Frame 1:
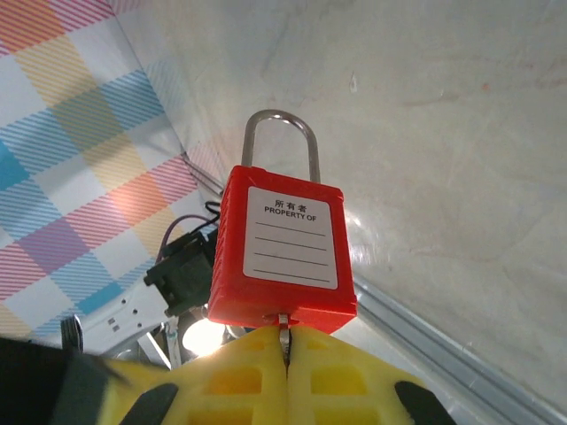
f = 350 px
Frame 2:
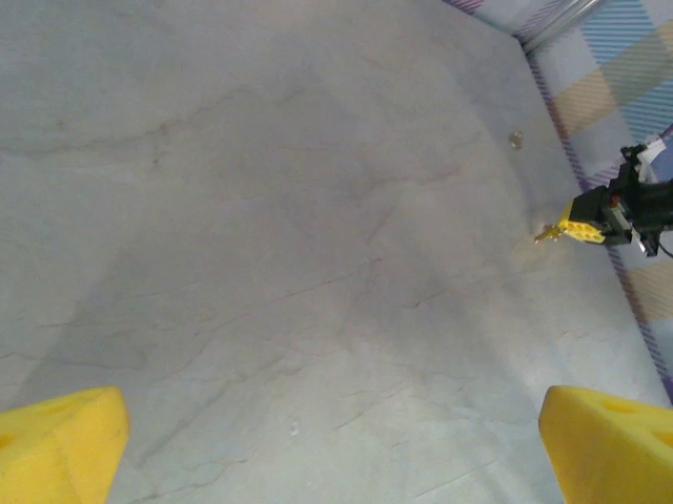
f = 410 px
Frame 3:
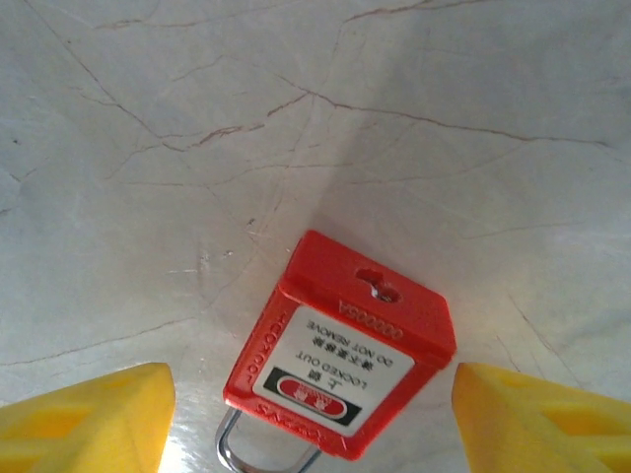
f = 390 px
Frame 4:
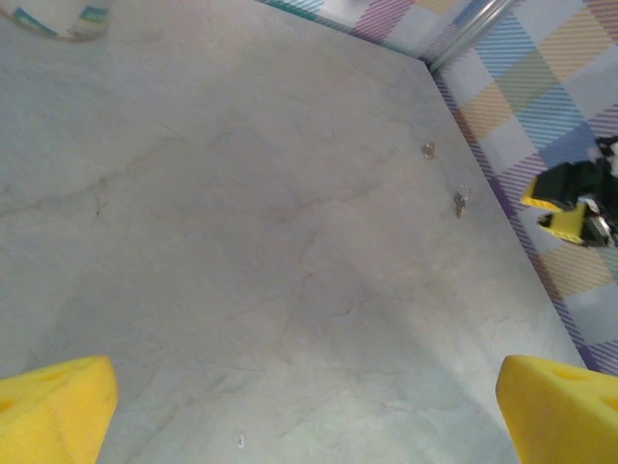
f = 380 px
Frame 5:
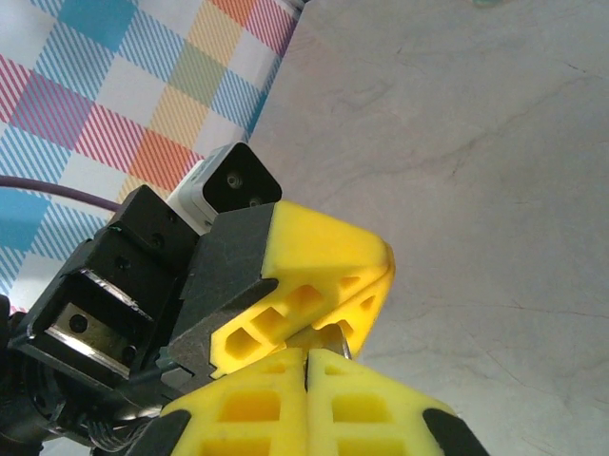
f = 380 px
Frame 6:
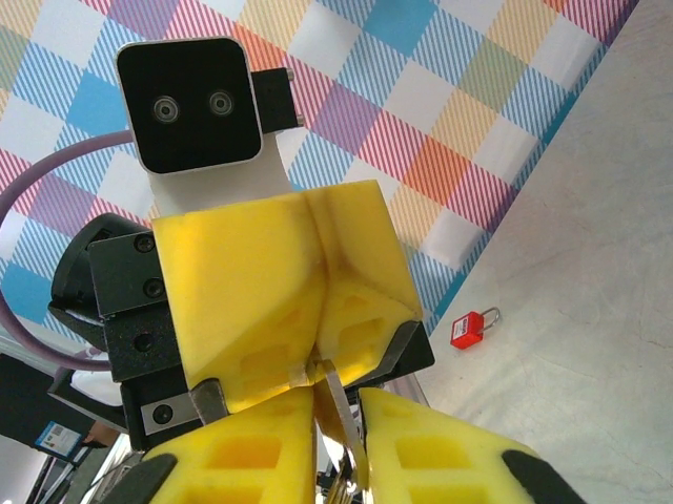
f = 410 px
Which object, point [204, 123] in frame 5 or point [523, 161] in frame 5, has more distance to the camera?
It would be point [204, 123] in frame 5.
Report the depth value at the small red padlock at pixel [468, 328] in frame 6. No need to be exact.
About 56 cm.
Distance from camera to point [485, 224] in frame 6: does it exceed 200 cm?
No
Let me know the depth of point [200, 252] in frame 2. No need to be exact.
28 cm or so.
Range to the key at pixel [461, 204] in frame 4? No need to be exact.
61 cm or so.
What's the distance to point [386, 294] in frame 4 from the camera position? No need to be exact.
It's roughly 42 cm from the lens.
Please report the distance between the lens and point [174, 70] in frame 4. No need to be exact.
40 cm from the camera.
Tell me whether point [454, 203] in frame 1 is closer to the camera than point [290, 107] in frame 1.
Yes
